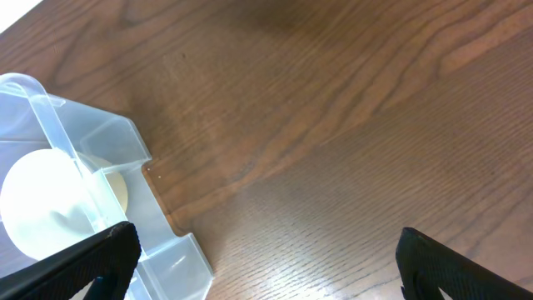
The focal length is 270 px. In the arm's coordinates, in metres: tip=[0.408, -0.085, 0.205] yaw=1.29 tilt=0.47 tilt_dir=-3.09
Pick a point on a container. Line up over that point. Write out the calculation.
Container: at (47, 122)
Going straight down, the gripper lands at: (294, 181)
Gap right in the picture ≈ -0.185 m
Gap up in the picture ≈ 0.055 m
Picture right, in the arm's axes = (cos(yaw), sin(yaw)) = (cos(1.29), sin(1.29)) = (0.277, 0.961)
Picture up, in the arm's axes = (-sin(yaw), cos(yaw)) = (-0.961, 0.277)
Move = gap right × picture right + gap up × picture up = -0.185 × (0.277, 0.961) + 0.055 × (-0.961, 0.277) = (-0.104, -0.163) m
Goal = tip + move = (0.408, -0.085) + (-0.104, -0.163) = (0.304, -0.248) m
Distance to move = √((-0.104)² + (-0.163)²) = 0.193 m
Already lined up (within 0.02 m)? 0.193 ≥ 0.02, so no
